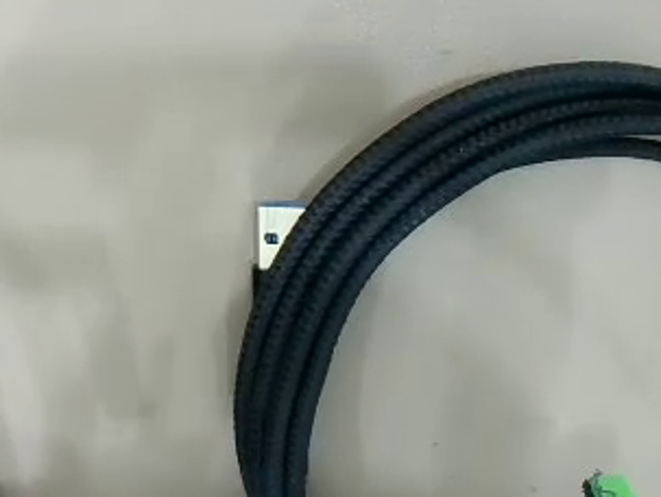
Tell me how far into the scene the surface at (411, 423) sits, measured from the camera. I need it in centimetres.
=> 16.8 cm
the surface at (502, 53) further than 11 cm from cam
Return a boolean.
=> true
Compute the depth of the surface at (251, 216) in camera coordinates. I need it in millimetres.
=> 153 mm
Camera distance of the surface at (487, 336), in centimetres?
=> 16.4 cm
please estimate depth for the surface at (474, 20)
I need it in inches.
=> 5.8 in
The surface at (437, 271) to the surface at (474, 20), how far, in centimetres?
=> 5.1 cm
